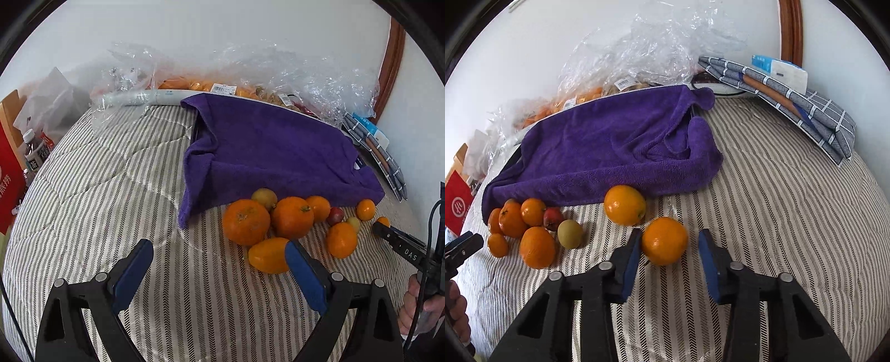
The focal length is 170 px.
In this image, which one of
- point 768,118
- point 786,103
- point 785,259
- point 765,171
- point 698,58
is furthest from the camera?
point 698,58

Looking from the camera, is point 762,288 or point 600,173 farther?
point 600,173

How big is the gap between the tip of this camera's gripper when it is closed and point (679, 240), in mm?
26

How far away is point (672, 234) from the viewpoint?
0.10m

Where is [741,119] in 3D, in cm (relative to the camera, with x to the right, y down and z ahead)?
(10.8, -10.7, 23.1)

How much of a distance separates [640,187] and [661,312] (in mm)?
97

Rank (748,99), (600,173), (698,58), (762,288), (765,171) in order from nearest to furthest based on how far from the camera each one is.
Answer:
1. (762,288)
2. (600,173)
3. (765,171)
4. (698,58)
5. (748,99)

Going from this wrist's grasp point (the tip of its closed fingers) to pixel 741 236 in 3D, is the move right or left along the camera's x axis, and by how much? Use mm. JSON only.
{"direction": "right", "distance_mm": 53}

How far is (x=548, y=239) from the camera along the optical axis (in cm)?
12.0

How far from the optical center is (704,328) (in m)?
0.08

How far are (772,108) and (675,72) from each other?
193mm

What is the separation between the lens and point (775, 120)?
225mm

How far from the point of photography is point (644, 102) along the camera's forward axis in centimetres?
26.2

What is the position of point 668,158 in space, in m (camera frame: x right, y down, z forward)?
(-0.003, -0.031, 0.171)

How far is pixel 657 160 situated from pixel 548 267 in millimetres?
154

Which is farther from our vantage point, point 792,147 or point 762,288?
point 792,147

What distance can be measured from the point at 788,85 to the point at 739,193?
0.28 metres

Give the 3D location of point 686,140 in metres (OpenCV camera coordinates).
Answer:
(0.016, -0.054, 0.182)

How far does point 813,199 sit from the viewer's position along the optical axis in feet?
0.42

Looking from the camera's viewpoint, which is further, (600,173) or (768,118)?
(768,118)

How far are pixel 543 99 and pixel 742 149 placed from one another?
566 millimetres

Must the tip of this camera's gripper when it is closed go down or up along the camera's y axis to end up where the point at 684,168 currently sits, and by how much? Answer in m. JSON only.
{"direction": "up", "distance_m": 0.052}

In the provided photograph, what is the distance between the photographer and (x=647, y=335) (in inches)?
3.22

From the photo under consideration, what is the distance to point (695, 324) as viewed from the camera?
0.09 m

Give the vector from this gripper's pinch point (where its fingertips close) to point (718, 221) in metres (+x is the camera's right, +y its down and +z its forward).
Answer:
(0.037, -0.011, 0.003)

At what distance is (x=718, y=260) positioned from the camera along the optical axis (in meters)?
0.08

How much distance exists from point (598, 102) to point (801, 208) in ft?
1.13
